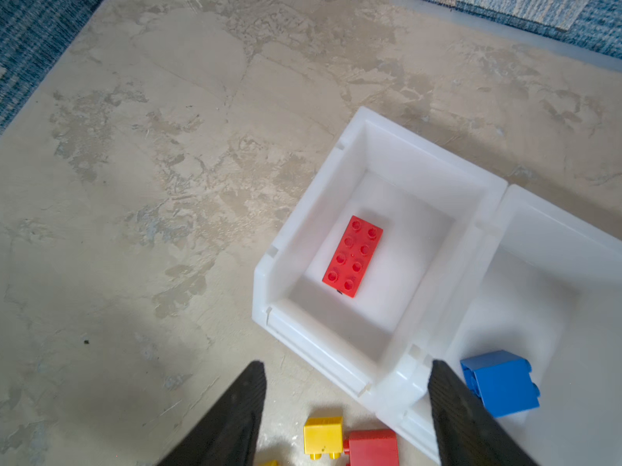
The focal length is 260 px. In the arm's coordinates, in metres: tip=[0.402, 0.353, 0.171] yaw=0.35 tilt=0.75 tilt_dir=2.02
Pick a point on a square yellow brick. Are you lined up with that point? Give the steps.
Square yellow brick: pixel (322, 431)
Going straight down, the gripper lands at: (359, 337)
Error right in the picture ≈ -0.031 m
Error up in the picture ≈ -0.067 m
Picture right, in the arm's axes = (cos(yaw), sin(yaw)) = (cos(0.35), sin(0.35)) = (0.939, 0.343)
Picture up, in the arm's axes = (-sin(yaw), cos(yaw)) = (-0.343, 0.939)
Move = error right × picture right + error up × picture up = -0.031 × (0.939, 0.343) + (-0.067) × (-0.343, 0.939) = (-0.006, -0.074) m
Goal = tip + move = (0.402, 0.353) + (-0.006, -0.074) = (0.396, 0.279) m
Distance to move = √((-0.006)² + (-0.074)²) = 0.074 m
Lined up (within 0.02 m)? 0.074 ≥ 0.02, so no
